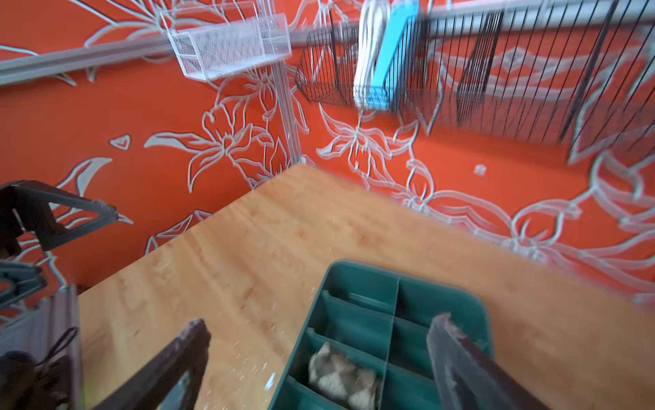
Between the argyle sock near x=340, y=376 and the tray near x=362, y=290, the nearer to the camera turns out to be the argyle sock.
